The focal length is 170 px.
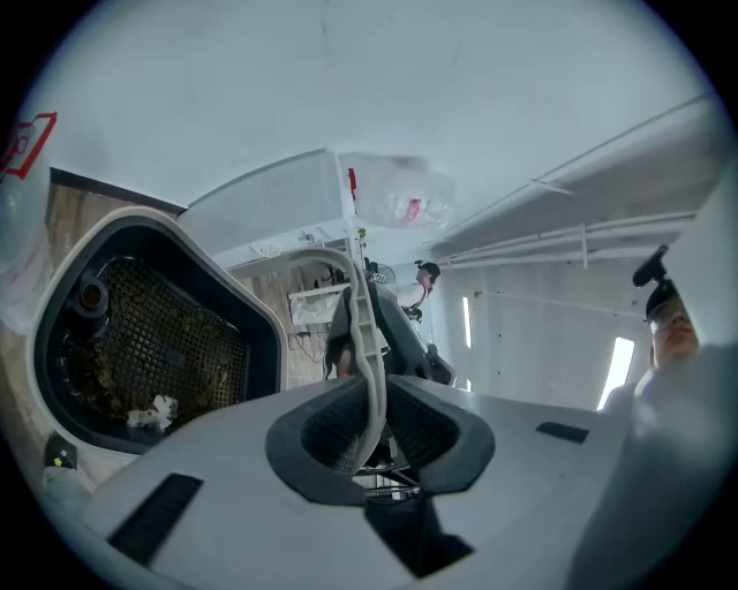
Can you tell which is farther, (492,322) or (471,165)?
(492,322)

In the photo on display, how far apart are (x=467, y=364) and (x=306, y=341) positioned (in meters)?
3.733

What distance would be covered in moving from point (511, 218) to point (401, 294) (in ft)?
4.832

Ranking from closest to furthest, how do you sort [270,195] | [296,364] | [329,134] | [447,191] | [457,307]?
1. [329,134]
2. [270,195]
3. [447,191]
4. [296,364]
5. [457,307]

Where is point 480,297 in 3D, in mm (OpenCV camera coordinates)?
(2200, 56, 3112)

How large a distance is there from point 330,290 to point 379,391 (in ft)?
5.296

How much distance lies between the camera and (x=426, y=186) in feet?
1.989

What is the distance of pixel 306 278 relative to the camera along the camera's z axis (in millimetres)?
2234

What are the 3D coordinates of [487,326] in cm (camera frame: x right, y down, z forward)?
(233.6, 62.7, 304.0)

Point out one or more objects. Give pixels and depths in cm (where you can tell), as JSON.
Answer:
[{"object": "container", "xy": [151, 333]}, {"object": "handle", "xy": [366, 328], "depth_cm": 11.1}]

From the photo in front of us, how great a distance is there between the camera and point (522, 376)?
219.6 cm

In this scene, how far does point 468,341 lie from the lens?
342.9cm

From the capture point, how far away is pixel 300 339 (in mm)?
1749

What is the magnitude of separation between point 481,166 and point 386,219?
1.731 feet

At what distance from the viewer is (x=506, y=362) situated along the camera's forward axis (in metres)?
2.570

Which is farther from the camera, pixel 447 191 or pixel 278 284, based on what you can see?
pixel 278 284

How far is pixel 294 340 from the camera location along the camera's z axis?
5.356 feet

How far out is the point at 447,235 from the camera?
7.958ft
